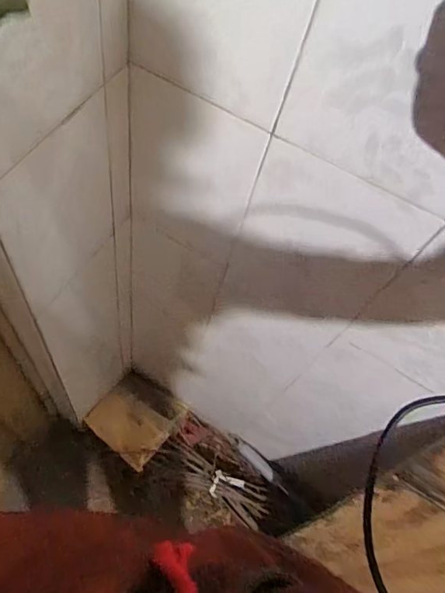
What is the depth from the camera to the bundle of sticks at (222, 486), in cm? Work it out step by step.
Opposite edges: (185, 488), (268, 488)
Actual size parallel to the image plane ≈ 24.2 cm
Size in pixels = 268 − 185 = 83 px
Focal length ≈ 500 px
Depth = focal length × actual size / size in pixels = 500 × 24.2 / 83 = 145.8 cm
